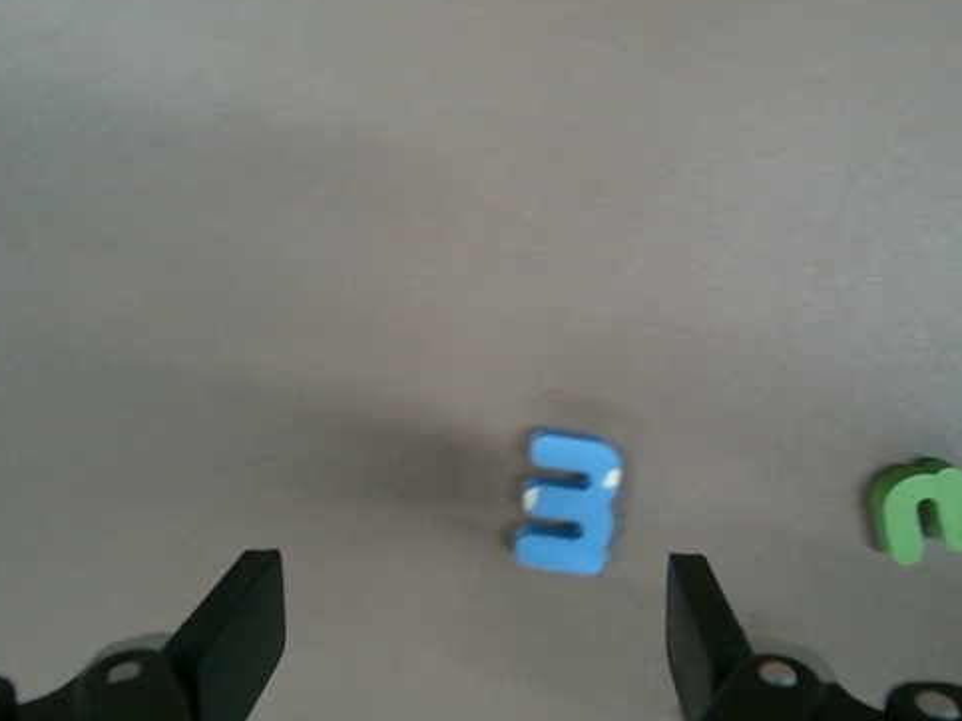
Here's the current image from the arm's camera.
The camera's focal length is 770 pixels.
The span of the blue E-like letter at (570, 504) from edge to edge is 1 inch.
